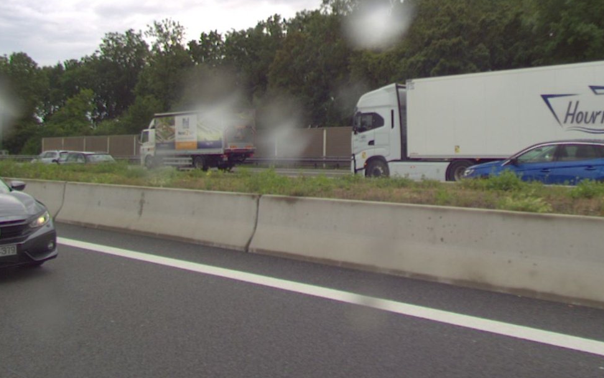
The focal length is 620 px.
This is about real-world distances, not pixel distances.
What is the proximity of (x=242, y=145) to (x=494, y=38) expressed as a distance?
17.3 meters

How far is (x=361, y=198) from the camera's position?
8677 mm

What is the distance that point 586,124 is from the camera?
61.0 ft

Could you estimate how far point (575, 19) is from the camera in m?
33.9

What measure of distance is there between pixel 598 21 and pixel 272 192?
34.8m

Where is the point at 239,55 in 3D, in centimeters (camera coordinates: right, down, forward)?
(-765, -1601, 7608)

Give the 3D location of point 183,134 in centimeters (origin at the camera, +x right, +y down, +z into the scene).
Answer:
(-772, -348, 4067)

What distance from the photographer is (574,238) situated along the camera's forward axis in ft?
19.5

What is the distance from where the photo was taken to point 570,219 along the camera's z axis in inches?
234

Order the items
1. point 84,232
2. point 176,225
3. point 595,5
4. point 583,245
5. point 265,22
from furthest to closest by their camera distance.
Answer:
1. point 265,22
2. point 595,5
3. point 84,232
4. point 176,225
5. point 583,245

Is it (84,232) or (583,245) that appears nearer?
(583,245)

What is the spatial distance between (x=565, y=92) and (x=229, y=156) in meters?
23.4

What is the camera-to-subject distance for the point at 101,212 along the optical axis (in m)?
11.9

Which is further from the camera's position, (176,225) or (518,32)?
(518,32)

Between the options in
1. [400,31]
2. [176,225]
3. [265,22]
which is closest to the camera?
[176,225]

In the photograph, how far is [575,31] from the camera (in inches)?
1336

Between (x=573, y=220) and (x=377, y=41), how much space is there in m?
39.0

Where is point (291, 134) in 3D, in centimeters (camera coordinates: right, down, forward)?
(-75, -399, 4661)

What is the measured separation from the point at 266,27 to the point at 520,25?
41436 millimetres

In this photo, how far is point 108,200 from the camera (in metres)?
11.9

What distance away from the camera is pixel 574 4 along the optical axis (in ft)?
112

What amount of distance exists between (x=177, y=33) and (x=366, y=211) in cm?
6778

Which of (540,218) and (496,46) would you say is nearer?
(540,218)
